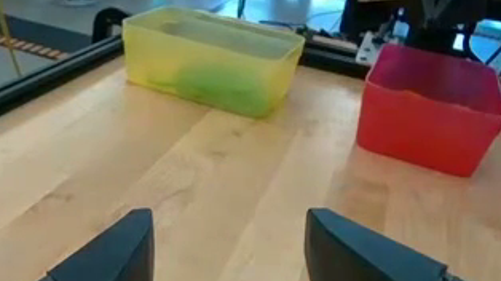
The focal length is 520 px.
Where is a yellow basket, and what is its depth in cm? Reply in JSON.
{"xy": [208, 58], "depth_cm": 53.8}
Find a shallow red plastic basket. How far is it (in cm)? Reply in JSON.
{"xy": [436, 110], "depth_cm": 46.2}
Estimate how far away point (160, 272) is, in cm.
31.1
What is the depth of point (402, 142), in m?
0.482
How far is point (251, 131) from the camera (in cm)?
48.9
